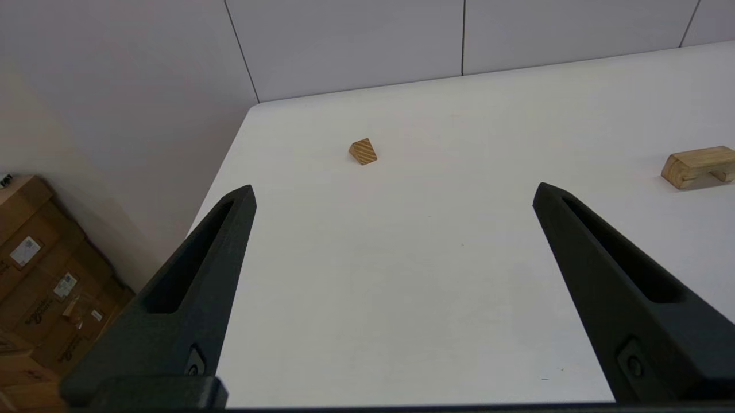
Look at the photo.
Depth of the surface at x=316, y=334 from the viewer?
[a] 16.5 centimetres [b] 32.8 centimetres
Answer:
[b]
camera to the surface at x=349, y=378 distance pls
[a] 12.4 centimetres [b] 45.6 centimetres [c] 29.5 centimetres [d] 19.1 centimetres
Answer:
[c]
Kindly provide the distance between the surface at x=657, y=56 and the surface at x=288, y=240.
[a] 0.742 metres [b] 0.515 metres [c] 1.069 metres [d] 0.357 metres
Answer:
[a]
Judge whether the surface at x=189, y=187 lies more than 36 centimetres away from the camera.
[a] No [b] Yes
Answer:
[b]
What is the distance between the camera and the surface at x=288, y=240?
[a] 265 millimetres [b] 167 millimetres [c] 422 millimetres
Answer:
[c]
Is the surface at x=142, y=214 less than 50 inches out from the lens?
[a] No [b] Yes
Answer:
[b]
